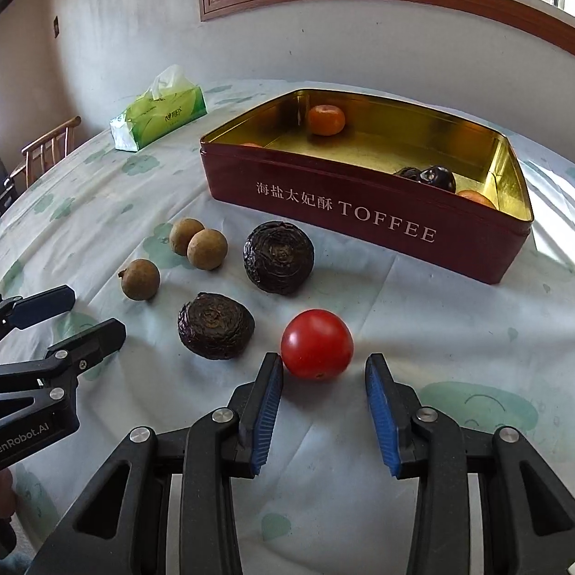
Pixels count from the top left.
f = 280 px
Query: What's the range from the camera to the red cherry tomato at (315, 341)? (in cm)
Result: 10.7 centimetres
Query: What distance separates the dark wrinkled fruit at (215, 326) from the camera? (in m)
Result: 0.119 metres
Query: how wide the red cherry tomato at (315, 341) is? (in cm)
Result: 2.9 centimetres
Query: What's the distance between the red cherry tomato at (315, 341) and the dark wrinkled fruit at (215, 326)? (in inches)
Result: 1.8 inches
